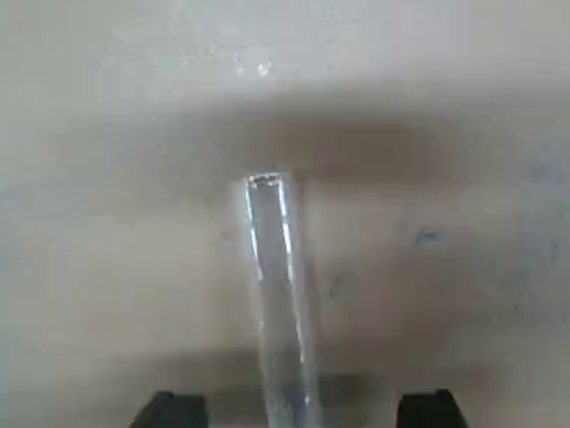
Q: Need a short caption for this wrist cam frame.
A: Clear tube between two dark gripper tips
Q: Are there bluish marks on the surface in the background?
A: Yes, there are a few faint bluish marks on it.
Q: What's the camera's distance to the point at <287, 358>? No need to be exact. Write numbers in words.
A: Seven inches
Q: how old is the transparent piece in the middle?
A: Can't tell from a photo.
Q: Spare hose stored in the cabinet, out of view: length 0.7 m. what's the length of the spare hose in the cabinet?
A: The spare hose is 0.7 m long.
